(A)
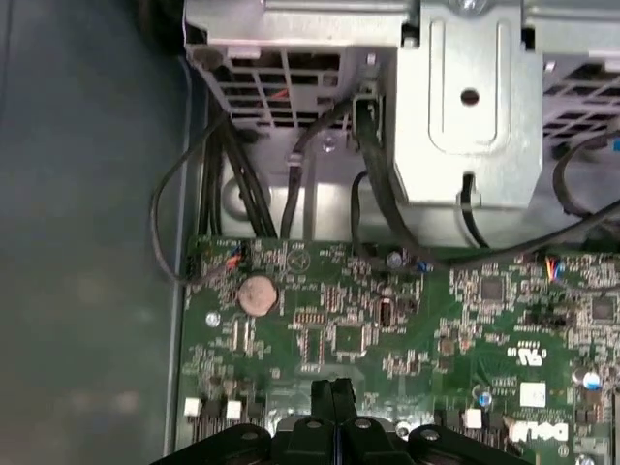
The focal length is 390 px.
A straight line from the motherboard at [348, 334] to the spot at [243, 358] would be 5.7 cm long.
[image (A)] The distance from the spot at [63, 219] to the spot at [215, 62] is 7.8 cm.
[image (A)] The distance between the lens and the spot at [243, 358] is 20.3 cm.
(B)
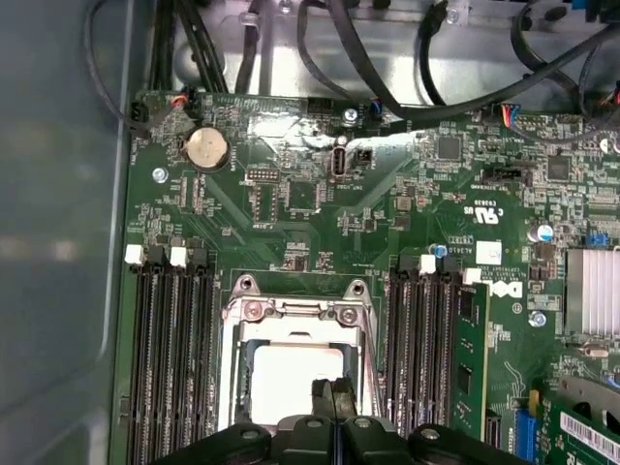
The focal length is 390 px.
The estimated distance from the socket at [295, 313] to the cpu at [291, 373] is 2.8 cm.
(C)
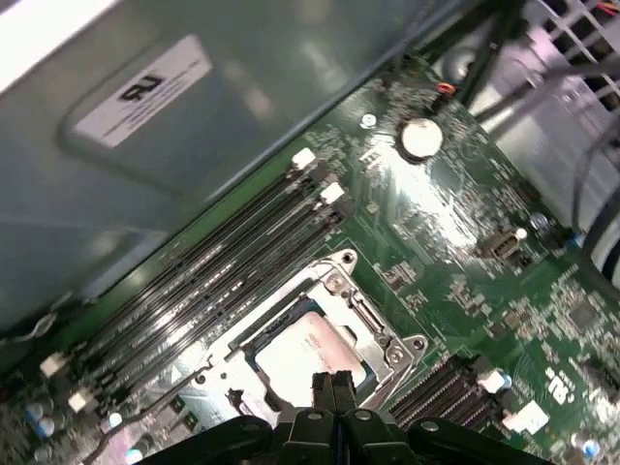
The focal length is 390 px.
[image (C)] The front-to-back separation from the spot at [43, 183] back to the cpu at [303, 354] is 10.2 cm.
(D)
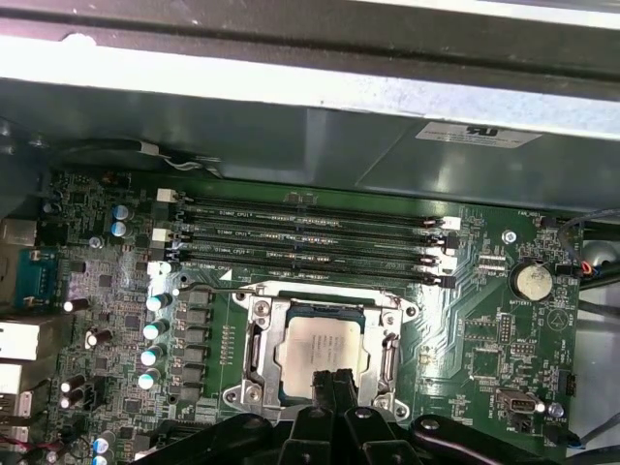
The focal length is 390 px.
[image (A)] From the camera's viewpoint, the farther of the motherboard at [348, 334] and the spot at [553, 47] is the motherboard at [348, 334].
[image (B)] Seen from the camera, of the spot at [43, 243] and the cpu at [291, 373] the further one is the cpu at [291, 373].
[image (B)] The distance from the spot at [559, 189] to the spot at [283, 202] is 14.4 cm.
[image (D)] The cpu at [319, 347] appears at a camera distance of 20.7 cm.
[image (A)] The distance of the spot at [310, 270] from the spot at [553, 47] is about 13.9 cm.
